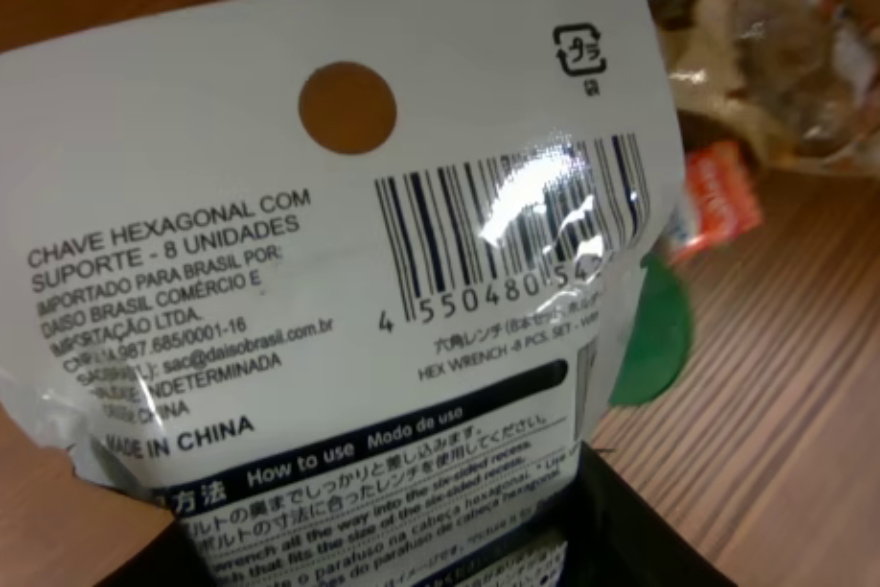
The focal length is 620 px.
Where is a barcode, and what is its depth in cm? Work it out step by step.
Pixel: (518, 233)
Endpoints: (503, 155), (530, 271)
Size in pixels = sqrt((530 - 503)**2 + (271 - 155)**2) = 119 px
True size ~ 1.3 cm
Distance from the camera = focal length * true size / size in pixels = 620 * 1.3 / 119 = 6.8 cm
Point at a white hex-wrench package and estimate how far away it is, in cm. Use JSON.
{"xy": [298, 261], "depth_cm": 6.2}
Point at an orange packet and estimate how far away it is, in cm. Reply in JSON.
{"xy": [719, 200], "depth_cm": 33.9}
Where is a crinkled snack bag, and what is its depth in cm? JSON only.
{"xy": [787, 39], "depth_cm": 37.4}
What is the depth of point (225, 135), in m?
0.061
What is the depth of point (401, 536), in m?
0.071
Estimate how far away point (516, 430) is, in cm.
7.2
